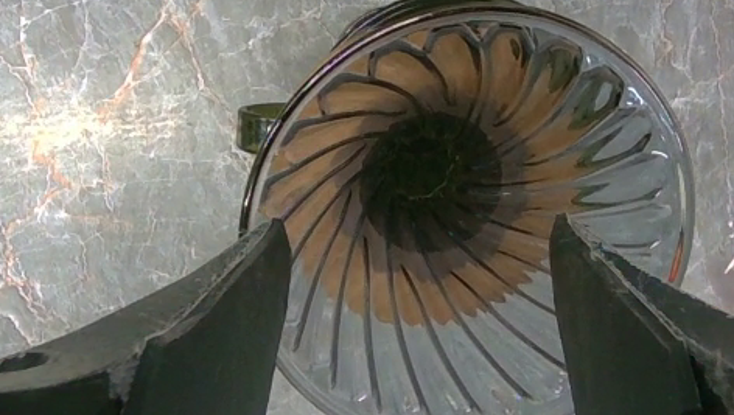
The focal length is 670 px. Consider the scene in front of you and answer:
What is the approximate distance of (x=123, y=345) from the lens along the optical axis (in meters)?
0.084

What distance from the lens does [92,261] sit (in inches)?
11.84

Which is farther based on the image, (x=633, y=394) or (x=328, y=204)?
(x=328, y=204)

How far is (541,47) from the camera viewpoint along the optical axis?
170 mm

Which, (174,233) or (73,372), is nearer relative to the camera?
(73,372)

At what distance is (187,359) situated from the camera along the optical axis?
0.089 metres

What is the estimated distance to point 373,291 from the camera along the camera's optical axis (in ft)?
0.619

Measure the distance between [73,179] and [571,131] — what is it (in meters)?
0.207

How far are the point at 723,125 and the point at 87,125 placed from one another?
0.979 feet

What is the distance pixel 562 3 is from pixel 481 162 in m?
0.132

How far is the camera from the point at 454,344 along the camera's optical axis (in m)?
0.188

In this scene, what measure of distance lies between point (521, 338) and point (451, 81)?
0.075 meters

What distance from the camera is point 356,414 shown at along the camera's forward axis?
0.576 ft

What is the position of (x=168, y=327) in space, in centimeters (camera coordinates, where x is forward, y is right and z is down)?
(9.0, -2.5, 1.5)

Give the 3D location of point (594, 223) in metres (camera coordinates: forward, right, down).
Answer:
(0.193, 0.067, 0.004)

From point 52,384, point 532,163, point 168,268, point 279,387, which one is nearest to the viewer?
point 52,384

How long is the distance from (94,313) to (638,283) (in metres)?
0.263

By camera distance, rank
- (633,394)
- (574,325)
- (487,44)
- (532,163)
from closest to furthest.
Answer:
1. (633,394)
2. (574,325)
3. (487,44)
4. (532,163)

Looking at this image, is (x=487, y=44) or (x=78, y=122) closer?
(x=487, y=44)

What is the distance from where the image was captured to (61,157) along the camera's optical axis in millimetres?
286

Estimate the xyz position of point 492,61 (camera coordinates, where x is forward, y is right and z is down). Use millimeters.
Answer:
(177, 34, -39)

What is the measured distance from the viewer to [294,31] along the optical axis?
0.283 m

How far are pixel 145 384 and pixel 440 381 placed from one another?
0.384 feet
